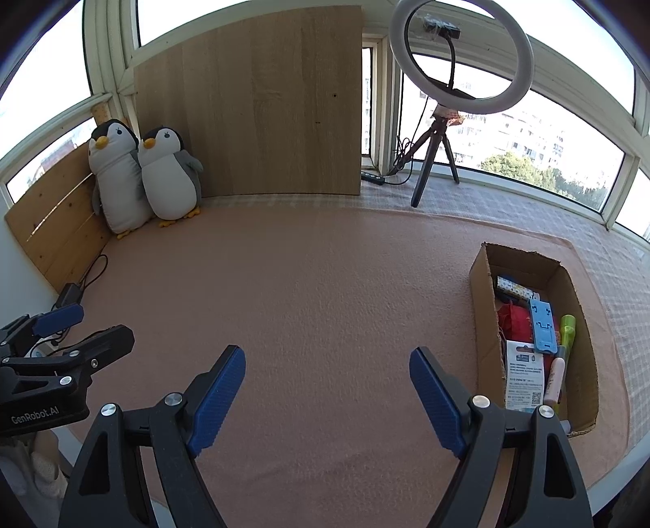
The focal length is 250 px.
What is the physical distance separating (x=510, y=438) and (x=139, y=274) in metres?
0.54

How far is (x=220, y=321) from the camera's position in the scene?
31.8cm

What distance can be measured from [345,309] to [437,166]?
488mm

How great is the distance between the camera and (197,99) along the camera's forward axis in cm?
38.4

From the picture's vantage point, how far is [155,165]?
15.11 inches

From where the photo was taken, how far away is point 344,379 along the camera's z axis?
0.26m

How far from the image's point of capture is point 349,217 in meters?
0.45

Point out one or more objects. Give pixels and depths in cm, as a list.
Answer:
- open brown cardboard box (484,284): 27.6 cm
- black tripod (439,126): 39.3 cm

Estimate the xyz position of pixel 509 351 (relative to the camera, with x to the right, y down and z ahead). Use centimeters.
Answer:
(20.2, 7.7, 21.5)

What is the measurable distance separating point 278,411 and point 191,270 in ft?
0.90

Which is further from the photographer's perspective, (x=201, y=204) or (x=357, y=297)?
(x=201, y=204)

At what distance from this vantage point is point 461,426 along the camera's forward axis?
61mm

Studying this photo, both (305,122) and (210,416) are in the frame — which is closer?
(210,416)

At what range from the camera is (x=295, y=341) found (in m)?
0.30

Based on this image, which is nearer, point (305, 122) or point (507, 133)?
point (305, 122)

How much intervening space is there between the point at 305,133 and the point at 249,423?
48.5cm

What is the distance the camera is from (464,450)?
0.178ft

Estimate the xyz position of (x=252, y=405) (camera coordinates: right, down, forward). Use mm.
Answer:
(-82, 136, 245)
